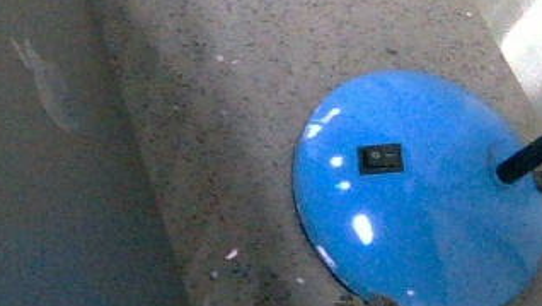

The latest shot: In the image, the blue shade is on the right.
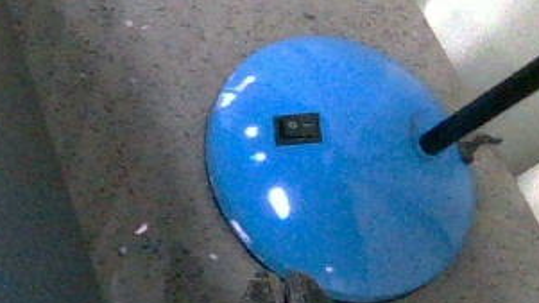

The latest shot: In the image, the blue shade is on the right.
